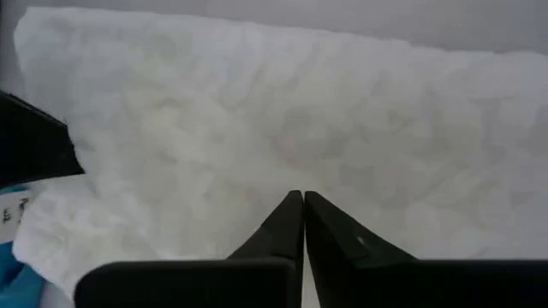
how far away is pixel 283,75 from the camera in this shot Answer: About 14.1 cm.
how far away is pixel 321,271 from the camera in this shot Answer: About 7.9 cm.
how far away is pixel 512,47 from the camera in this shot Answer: About 9.1 cm.
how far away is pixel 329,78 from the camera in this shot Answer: About 13.0 cm.
